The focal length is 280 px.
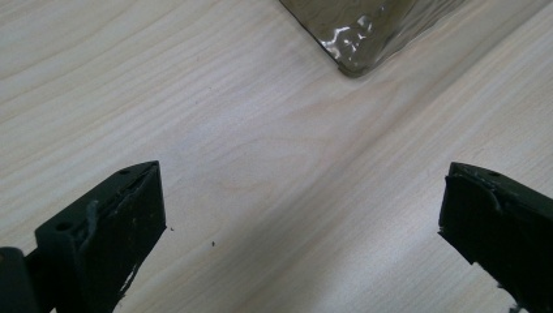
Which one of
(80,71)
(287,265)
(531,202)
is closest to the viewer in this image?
(531,202)

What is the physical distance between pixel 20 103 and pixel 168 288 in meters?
0.128

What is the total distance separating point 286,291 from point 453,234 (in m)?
0.081

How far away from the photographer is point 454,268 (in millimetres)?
139

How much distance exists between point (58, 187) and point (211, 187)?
0.253 ft

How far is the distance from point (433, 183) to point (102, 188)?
15.0 cm

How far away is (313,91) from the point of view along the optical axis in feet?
0.526

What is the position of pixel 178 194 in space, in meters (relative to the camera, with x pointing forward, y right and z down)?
(0.143, -0.050, 0.019)

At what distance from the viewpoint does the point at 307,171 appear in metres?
0.149

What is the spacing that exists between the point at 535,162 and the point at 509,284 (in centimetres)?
12.8

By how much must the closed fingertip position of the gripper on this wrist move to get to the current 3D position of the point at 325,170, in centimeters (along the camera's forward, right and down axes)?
(3.6, 1.6, 0.0)

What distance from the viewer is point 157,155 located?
148 mm

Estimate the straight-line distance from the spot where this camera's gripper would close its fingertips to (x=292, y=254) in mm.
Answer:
47

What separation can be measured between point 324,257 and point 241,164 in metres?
0.062

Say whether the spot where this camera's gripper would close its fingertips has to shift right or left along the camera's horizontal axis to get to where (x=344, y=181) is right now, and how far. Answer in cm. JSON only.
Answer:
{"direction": "right", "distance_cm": 2.6}

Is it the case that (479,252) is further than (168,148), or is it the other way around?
(168,148)

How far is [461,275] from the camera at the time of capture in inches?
5.45

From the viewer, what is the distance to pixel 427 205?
0.147 metres

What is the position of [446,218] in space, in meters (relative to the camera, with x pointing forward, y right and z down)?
(0.083, 0.050, 0.018)

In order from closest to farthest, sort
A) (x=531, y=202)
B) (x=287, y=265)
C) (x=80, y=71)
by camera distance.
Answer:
(x=531, y=202), (x=287, y=265), (x=80, y=71)

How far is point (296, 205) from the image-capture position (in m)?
0.144

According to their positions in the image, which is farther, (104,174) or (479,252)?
(104,174)

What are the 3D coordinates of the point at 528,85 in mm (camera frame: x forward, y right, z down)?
(167, 150, -42)

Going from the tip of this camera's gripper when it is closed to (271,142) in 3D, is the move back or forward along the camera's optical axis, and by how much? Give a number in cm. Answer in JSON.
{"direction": "forward", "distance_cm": 3.8}

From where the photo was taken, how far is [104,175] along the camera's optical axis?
0.144 metres

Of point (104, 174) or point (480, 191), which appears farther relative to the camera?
point (104, 174)

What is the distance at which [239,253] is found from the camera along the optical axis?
5.40 inches
